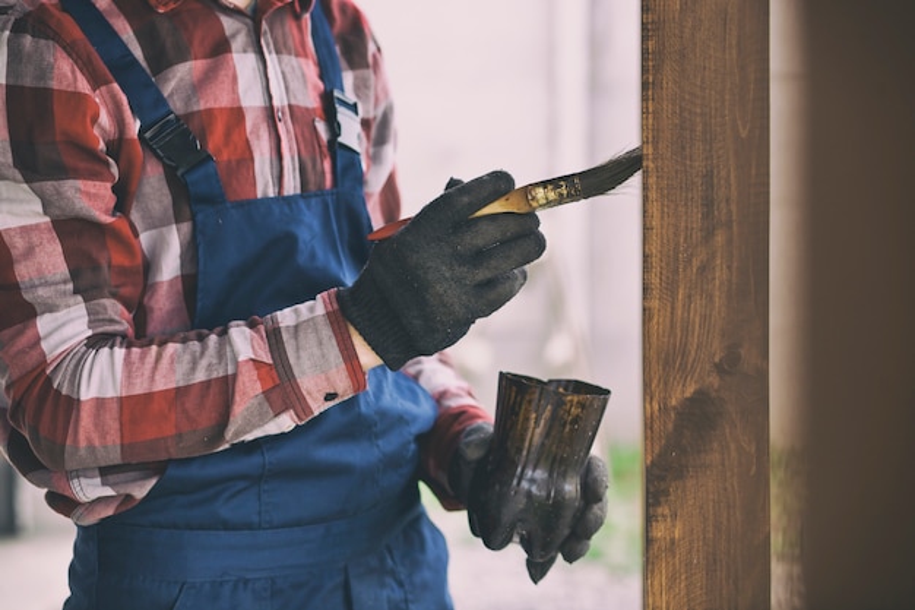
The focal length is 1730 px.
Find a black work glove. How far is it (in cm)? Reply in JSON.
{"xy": [442, 272], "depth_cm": 144.7}
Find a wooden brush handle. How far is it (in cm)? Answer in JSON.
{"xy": [490, 208], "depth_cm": 145.1}
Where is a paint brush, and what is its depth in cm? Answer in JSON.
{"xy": [550, 190], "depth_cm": 141.1}
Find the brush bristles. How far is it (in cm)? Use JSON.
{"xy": [610, 173], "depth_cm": 139.1}
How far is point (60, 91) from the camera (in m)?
1.444
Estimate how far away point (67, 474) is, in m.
1.486
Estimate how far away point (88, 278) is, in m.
1.460
